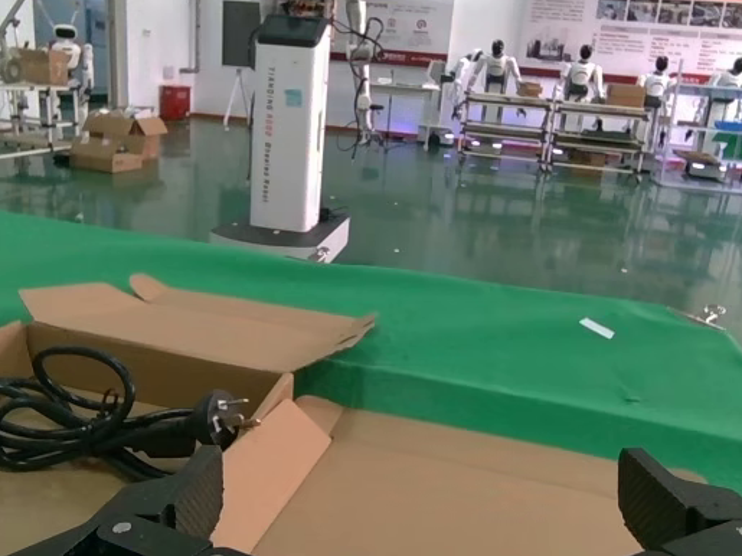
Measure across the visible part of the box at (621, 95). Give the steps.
Physical size ≈ 34.8 cm
Opposite edges: (608, 94), (644, 97)
Apparent size = √((644 - 608)² + (97 - 94)²) = 36 px
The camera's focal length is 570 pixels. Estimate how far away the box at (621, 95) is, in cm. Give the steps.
Depth = focal length × physical size / apparent size = 570 × 34.8 / 36 = 551.0 cm
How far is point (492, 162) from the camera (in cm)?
607.5
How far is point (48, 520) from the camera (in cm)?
34.5
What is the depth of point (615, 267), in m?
3.345
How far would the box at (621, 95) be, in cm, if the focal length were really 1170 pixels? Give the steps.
Depth = focal length × physical size / apparent size = 1170 × 34.8 / 36 = 1131.0 cm
